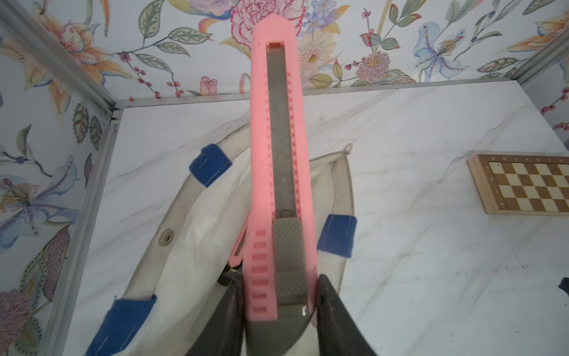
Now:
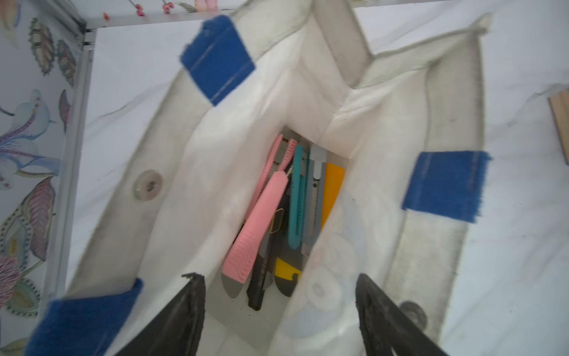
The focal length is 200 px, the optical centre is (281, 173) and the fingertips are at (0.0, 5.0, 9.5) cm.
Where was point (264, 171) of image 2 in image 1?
[243, 221]
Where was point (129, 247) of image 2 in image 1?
[151, 275]
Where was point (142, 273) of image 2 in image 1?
[156, 291]
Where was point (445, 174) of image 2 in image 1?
[337, 228]
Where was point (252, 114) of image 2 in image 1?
[231, 187]
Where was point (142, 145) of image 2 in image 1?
[166, 216]
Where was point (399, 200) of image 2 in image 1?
[315, 244]
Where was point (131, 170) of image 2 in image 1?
[159, 229]
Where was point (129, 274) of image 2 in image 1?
[151, 290]
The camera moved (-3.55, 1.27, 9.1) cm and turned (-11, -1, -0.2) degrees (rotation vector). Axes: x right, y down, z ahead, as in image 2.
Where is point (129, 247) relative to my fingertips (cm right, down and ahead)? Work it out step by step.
Same point in image 1: (151, 275)
Lens distortion: small
With the camera's turn undone = (151, 275) rotated by (11, 1, 0.2) degrees = (165, 229)
Parallax in x = 165 − 129 = 36 px
Pixels from centre = 165 − 281 = -116 px
Depth = (focal length × move right − pixels from centre × move ahead) / parallax = (200 × (-3.55) − (-116) × 9.1) / 36 = (-710 − (-1055.6)) / 36 = 345.6 / 36 = 9.6 cm
Right of the camera ≈ -7.3 cm
Down from the camera ≈ 3.4 cm
Offset = (right, down, depth) − fingertips = (-7.3, 3.4, 9.6) − (0.0, 5.0, 9.5) = (-7.3, -1.6, 0.1) cm
Between the fingers? no
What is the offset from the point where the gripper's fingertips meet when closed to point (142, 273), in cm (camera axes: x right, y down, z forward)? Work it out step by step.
Same point in image 1: (156, 291)
Lens distortion: small, but non-square pixels can throw off triangulation
Estimated depth ≈ 11.2 cm
Right of the camera ≈ -7.8 cm
Down from the camera ≈ 5.2 cm
Offset = (right, down, depth) − fingertips = (-7.8, 5.2, 11.2) − (0.0, 5.0, 9.5) = (-7.8, 0.2, 1.7) cm
Between the fingers? no
